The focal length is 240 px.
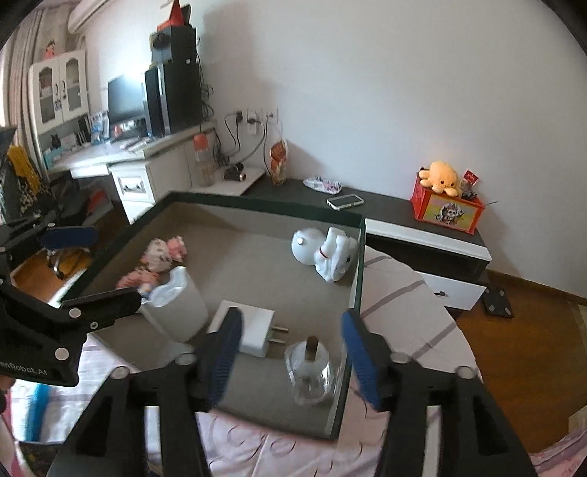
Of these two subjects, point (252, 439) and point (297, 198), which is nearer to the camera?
point (252, 439)

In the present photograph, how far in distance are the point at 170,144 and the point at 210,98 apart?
0.411 meters

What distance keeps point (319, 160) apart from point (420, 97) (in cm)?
61.3

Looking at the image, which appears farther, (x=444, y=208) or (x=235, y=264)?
(x=444, y=208)

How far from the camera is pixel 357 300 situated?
0.586 feet

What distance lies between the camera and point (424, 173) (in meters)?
0.911

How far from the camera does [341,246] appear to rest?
0.744ft

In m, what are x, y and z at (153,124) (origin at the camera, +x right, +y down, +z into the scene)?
(-0.657, -0.555, 0.892)

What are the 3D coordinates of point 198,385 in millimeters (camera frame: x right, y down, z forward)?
(-32, 48, 63)

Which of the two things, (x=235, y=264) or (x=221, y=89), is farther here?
(x=221, y=89)

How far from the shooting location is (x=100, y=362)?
0.511 ft

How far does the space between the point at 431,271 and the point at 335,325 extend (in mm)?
850

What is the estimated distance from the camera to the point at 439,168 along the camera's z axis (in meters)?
0.847

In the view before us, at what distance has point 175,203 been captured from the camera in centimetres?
32.3

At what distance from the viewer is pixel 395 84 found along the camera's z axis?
32.95 inches

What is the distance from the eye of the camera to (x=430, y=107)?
0.839 meters

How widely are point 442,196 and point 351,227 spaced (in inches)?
32.85

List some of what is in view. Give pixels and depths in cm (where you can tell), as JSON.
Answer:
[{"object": "white desk", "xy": [141, 171], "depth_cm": 81.4}, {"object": "small glass bottle", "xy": [308, 370]}, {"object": "white dome", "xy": [307, 246], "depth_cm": 24.8}, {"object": "dark low cabinet", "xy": [392, 213], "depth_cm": 100.4}]
